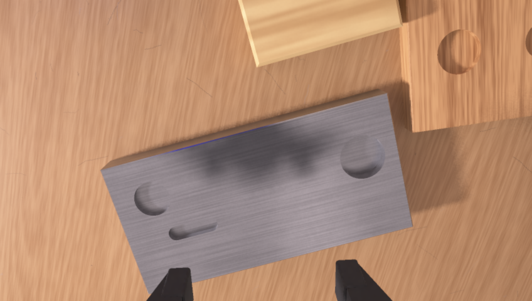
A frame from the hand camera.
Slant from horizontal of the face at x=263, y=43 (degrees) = 0°
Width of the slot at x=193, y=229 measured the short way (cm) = 0.7 cm
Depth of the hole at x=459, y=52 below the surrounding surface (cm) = 0.4 cm
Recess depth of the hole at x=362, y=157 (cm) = 0.7 cm
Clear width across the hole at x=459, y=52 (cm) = 2.0 cm
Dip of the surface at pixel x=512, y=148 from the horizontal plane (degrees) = 0°
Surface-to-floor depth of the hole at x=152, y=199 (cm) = 0.3 cm
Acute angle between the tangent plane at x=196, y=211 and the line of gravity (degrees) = 90°
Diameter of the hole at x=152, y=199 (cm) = 1.7 cm
